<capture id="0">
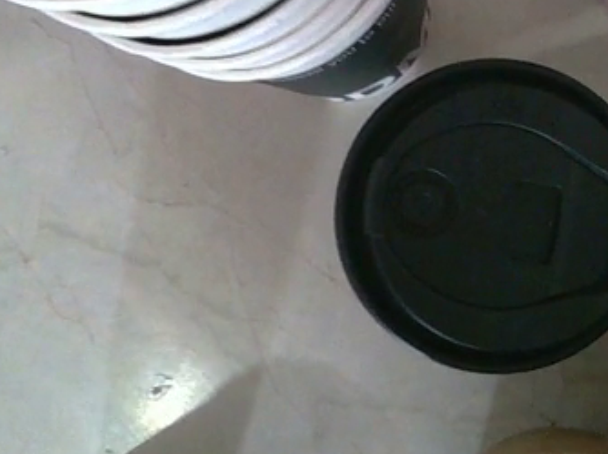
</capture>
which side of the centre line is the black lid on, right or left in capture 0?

Right

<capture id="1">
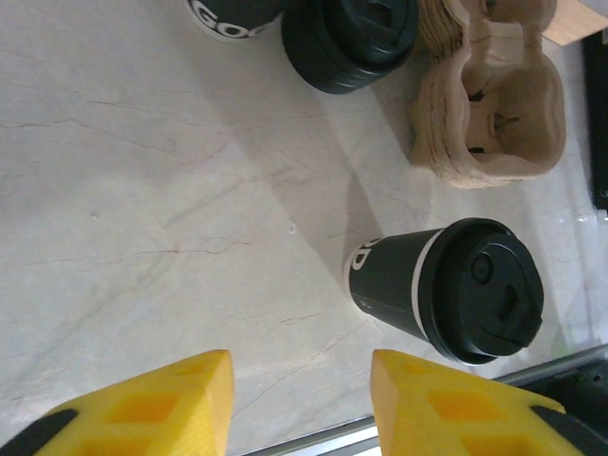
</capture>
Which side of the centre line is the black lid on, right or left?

Right

